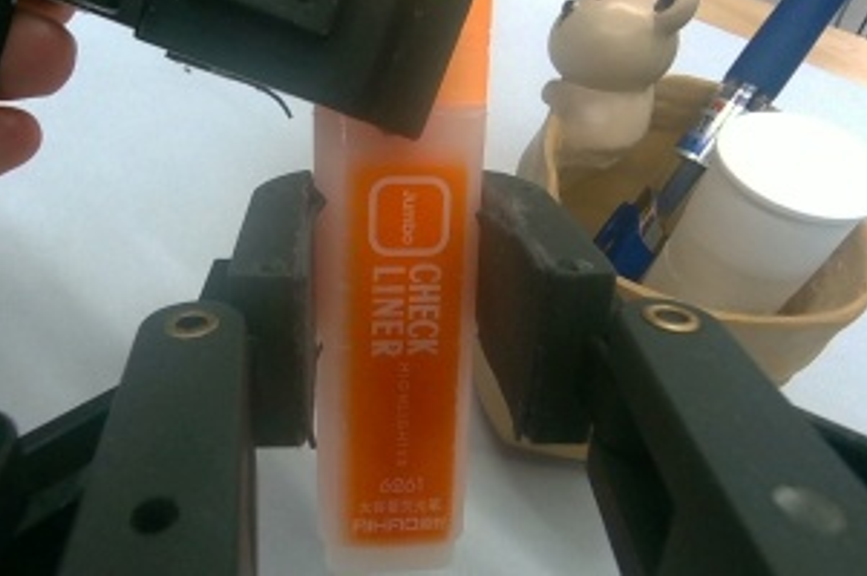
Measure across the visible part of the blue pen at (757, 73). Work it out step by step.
True size ≈ 1.1 cm
Opposite edges: (739, 59), (780, 90)
Apparent size = √((780 − 739)² + (90 − 59)²) = 51 px
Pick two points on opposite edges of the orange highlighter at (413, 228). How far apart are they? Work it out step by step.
True size ≈ 2.2 cm
Opposite edges: (318, 228), (476, 228)
Apparent size = 476 − 318 = 158 px
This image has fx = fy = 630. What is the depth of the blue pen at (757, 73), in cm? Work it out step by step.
Distance = focal length × true size ÷ apparent size = 630 × 1.1 ÷ 51 = 13.6 cm
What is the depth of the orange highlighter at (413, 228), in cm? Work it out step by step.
Distance = focal length × true size ÷ apparent size = 630 × 2.2 ÷ 158 = 8.8 cm
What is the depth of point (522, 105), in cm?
27.4
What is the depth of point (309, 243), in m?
0.081
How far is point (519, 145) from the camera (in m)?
0.255
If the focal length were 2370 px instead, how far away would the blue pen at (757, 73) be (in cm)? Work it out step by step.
Distance = focal length × true size ÷ apparent size = 2370 × 1.1 ÷ 51 = 51.1 cm
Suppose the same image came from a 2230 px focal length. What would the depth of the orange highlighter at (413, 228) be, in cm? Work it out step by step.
Distance = focal length × true size ÷ apparent size = 2230 × 2.2 ÷ 158 = 31.1 cm
